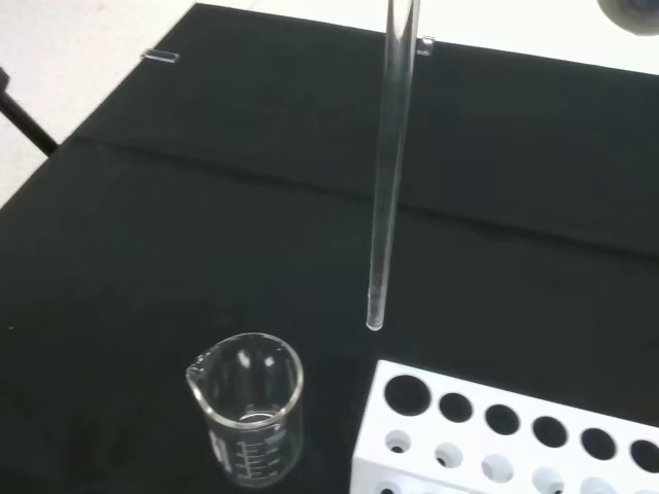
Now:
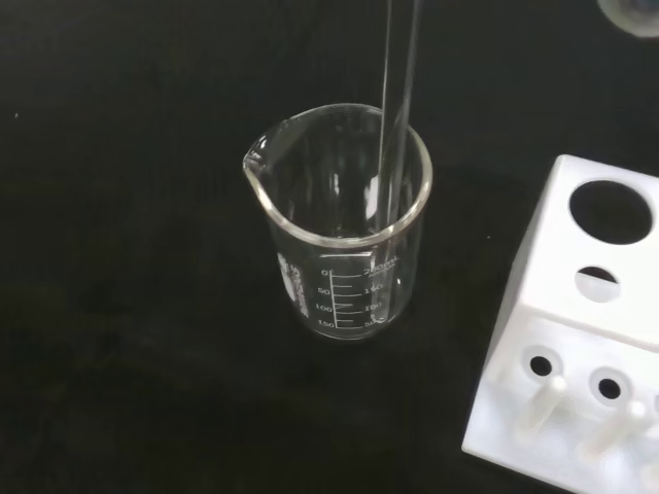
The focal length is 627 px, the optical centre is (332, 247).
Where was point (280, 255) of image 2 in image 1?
[211, 432]
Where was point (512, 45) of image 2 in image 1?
[370, 264]
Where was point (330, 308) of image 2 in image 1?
[244, 465]
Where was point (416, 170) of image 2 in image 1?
[294, 374]
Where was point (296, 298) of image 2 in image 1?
[222, 460]
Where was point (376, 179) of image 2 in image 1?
[273, 376]
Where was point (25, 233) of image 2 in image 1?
[23, 421]
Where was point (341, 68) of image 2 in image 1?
[253, 284]
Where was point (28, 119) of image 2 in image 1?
[22, 333]
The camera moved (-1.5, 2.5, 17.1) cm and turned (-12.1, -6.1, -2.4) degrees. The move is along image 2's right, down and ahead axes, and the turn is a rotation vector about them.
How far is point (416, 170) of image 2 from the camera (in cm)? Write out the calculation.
Same point in image 1: (294, 374)
Lens distortion: small
With the camera's turn undone = (294, 374) rotated by (12.1, 6.1, 2.4) degrees = (359, 239)
Disparity in y = 239 - 170 = 69 px
Pixels from centre = 239 - 247 = -8 px
Depth = (focal length × move down - pixels from centre × move ahead) / disparity = (627 × 2.5 - (-8) × 17.1) / 69 = (1567.5 - (-136.8)) / 69 = 1704.3 / 69 = 24.7 cm
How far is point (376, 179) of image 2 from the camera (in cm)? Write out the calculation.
Same point in image 1: (273, 376)
Lens distortion: small
With the camera's turn undone = (273, 376) rotated by (12.1, 6.1, 2.4) degrees = (338, 240)
Disparity in y = 240 - 179 = 61 px
Pixels from centre = 240 - 247 = -7 px
Depth = (focal length × move down - pixels from centre × move ahead) / disparity = (627 × 2.5 - (-7) × 17.1) / 61 = (1567.5 - (-119.7)) / 61 = 1687.2 / 61 = 27.7 cm
